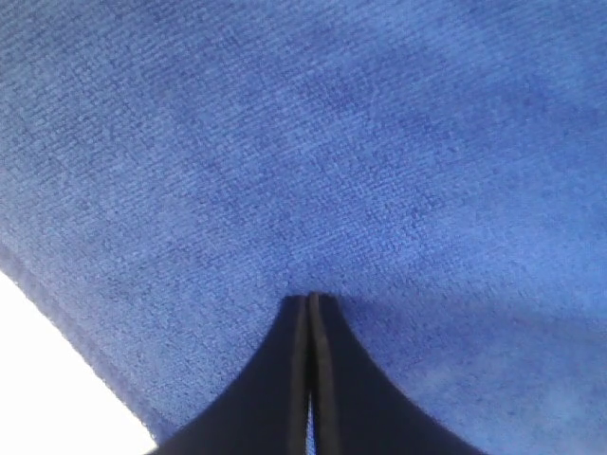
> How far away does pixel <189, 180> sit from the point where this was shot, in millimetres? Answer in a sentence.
Looking through the camera, pixel <189, 180> is about 106 mm away.
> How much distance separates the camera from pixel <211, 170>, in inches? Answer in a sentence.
In camera coordinates, pixel <211, 170> has a depth of 4.1 in.
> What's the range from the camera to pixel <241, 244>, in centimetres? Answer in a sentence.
The range from the camera to pixel <241, 244> is 11.2 cm.
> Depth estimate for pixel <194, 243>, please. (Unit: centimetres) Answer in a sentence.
From the lens, pixel <194, 243> is about 11.2 cm away.
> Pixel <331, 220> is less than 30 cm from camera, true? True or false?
True
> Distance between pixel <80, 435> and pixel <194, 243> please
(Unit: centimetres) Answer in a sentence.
The distance from pixel <80, 435> to pixel <194, 243> is 7.7 cm.
